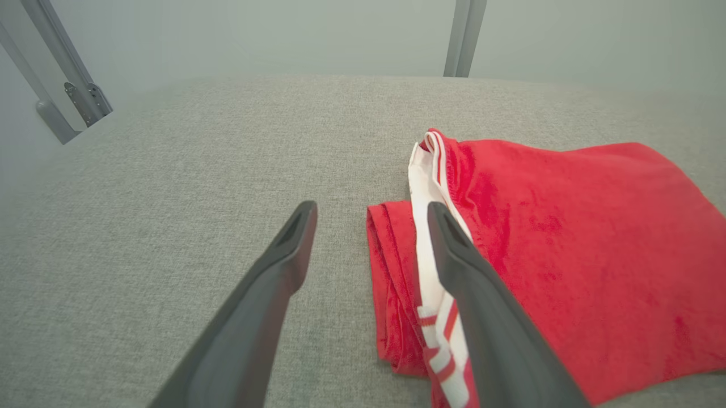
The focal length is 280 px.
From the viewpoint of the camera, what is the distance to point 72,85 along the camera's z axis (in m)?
0.728

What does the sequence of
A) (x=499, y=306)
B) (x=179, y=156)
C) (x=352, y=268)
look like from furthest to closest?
(x=179, y=156) → (x=352, y=268) → (x=499, y=306)

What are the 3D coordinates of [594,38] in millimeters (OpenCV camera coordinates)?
(556, -373, 637)

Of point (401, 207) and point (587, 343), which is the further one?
point (401, 207)

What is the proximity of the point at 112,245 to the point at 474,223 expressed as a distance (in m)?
0.235

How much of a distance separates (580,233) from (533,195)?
0.105 ft

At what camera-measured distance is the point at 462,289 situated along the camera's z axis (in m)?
0.076

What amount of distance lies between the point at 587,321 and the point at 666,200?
0.314 feet

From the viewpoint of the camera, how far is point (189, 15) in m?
0.628

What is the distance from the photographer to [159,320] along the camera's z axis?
0.484 feet

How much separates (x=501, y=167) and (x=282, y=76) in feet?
1.125

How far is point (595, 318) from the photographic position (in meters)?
0.124

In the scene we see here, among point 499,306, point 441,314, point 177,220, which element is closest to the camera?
point 499,306

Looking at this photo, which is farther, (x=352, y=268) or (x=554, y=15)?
(x=554, y=15)

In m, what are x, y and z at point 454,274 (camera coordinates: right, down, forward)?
(0.027, 0.024, 0.080)

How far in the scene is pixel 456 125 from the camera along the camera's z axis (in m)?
0.281

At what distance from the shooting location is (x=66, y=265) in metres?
0.169

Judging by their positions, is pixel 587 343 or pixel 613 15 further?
pixel 613 15

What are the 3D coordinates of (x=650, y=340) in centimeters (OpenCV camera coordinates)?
(13.3, 6.8, 11.9)

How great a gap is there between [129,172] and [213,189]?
90mm

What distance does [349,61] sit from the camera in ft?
2.269

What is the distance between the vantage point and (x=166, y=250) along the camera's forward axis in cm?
17.6

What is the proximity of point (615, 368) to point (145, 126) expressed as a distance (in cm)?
42.4
